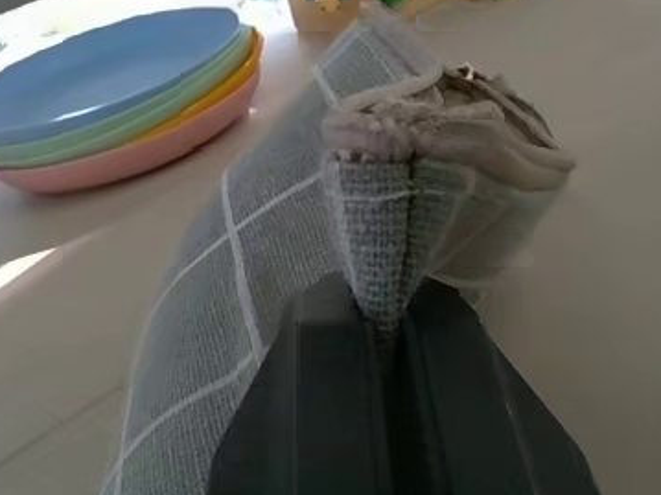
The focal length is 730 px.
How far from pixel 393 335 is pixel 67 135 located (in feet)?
1.163

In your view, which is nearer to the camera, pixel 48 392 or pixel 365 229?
pixel 365 229

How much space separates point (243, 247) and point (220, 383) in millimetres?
34

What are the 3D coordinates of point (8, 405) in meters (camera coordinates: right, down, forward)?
(-0.116, 0.057, 0.258)

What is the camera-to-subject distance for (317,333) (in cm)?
7.2

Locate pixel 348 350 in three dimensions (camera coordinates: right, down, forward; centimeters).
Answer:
(0.2, 1.0, 7.1)

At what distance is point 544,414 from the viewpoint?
0.069m

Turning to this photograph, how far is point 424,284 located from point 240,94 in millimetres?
363

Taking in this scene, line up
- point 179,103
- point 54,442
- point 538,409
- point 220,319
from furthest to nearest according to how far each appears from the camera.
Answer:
point 179,103, point 54,442, point 220,319, point 538,409

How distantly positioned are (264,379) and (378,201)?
0.072 ft

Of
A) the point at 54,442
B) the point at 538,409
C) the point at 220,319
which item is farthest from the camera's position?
the point at 54,442

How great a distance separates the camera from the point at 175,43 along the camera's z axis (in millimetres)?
504

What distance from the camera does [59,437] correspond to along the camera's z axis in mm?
233

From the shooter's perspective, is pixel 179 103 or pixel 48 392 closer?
pixel 48 392

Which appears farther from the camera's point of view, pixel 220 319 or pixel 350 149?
pixel 220 319

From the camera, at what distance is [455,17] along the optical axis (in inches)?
20.47

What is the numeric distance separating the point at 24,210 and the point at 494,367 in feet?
1.355

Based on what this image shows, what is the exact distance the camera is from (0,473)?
225mm

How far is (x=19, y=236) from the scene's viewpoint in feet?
1.305

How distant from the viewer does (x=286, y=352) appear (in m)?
0.071

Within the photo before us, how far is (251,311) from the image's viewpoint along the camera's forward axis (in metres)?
0.118

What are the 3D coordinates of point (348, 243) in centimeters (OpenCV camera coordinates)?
(0.2, 0.0, 7.8)

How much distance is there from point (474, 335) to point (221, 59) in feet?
1.198
